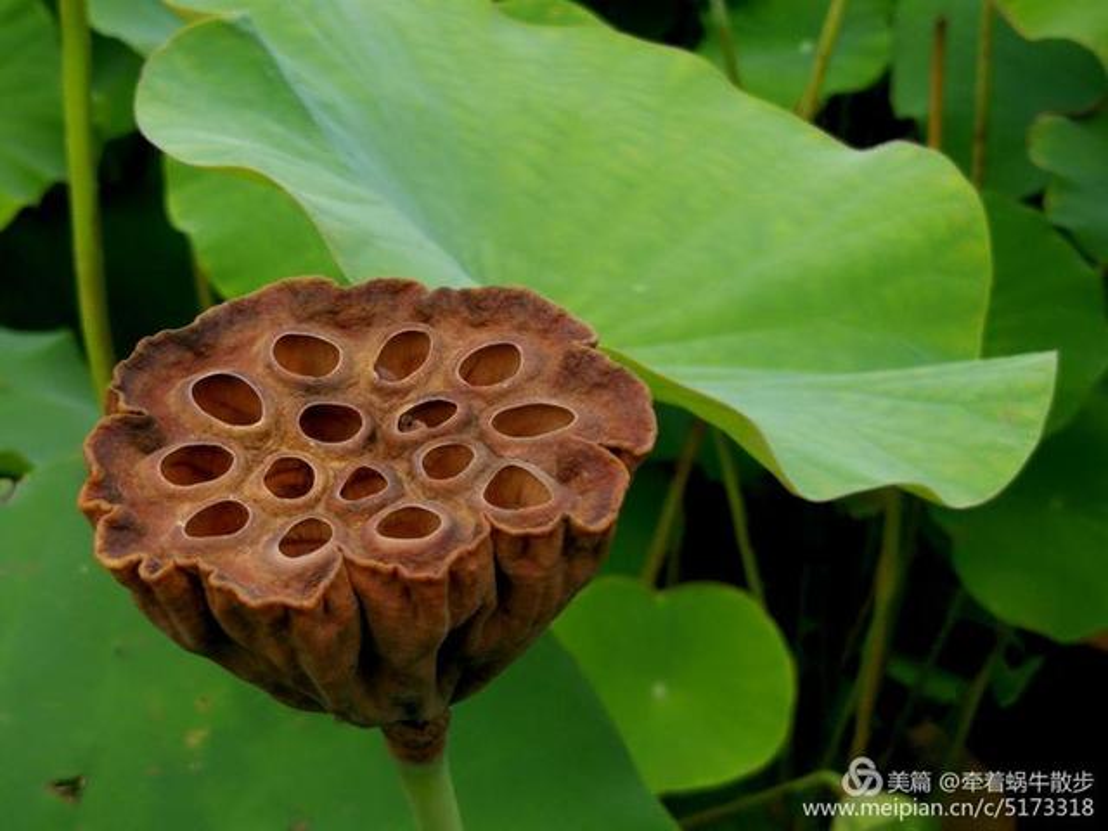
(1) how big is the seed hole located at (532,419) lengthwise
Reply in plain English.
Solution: The overall length of the seed hole located at (532,419) works out to 1.5 cm.
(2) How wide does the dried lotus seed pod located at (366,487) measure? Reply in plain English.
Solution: Side to side, the width of the dried lotus seed pod located at (366,487) is about 9.9 cm.
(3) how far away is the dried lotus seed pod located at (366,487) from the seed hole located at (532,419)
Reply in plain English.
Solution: The distance of the seed hole located at (532,419) from the dried lotus seed pod located at (366,487) is about 3.4 cm.
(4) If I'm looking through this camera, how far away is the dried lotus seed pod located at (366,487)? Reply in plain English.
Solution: Relative to the camera, the dried lotus seed pod located at (366,487) sits at a depth of 45.6 cm.
